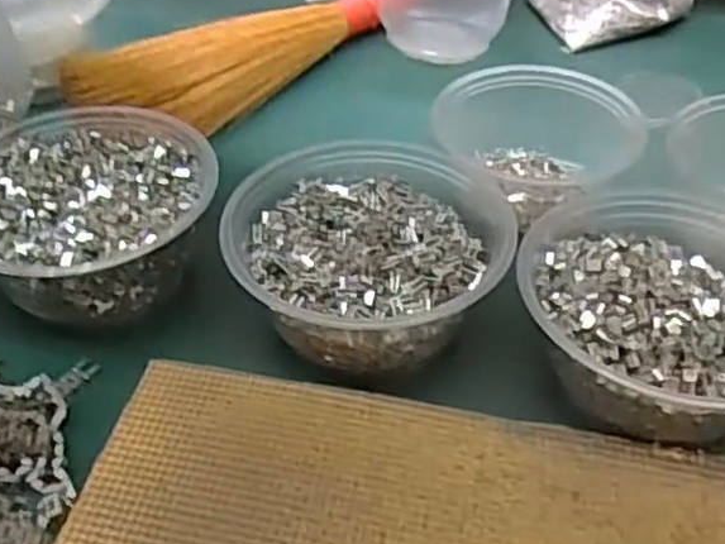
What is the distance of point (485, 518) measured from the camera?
1.166ft

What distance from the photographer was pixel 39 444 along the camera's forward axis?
0.372 m

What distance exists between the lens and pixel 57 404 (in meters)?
0.395

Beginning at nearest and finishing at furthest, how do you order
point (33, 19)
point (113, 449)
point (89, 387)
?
point (113, 449) → point (89, 387) → point (33, 19)

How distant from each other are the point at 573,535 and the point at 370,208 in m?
0.180

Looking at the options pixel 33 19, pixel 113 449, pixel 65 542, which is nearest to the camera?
pixel 65 542

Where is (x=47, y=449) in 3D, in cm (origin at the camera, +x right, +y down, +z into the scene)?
(-13.5, 7.6, 37.1)

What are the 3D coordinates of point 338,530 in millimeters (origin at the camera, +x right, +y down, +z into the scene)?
(-10, 104, 348)

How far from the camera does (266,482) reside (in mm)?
366

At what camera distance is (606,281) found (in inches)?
15.29

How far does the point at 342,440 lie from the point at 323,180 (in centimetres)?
13.7

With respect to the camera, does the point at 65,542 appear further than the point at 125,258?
No

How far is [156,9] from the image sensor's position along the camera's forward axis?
0.754 m

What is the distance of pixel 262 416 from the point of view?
0.390 meters

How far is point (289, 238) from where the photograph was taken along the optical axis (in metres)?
0.418

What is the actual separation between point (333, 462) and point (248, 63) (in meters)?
0.297

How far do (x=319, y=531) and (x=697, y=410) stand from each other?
162 millimetres

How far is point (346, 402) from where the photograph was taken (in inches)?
15.62

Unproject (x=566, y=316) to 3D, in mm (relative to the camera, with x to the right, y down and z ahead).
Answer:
(90, 20, 384)

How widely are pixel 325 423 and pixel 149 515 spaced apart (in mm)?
84

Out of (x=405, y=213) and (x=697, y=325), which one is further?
(x=405, y=213)

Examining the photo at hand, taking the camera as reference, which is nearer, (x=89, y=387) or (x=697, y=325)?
(x=697, y=325)

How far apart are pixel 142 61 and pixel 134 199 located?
0.141 meters
